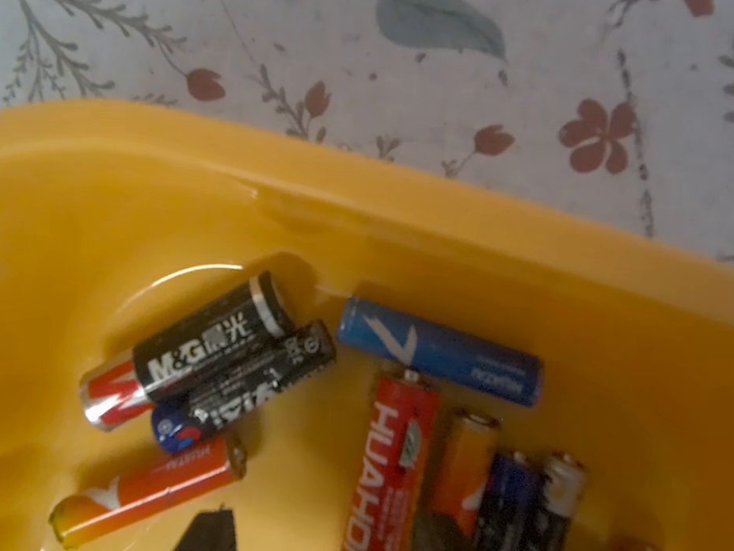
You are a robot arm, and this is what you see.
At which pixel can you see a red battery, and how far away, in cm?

x=386, y=501, 11.2 centimeters

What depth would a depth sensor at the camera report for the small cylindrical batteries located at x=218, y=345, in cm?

11.3 centimeters

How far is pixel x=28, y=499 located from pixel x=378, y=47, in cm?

13.2 centimeters

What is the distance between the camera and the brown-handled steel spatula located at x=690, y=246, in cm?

No brown-handled steel spatula in view

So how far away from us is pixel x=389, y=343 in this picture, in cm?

11.5 centimeters

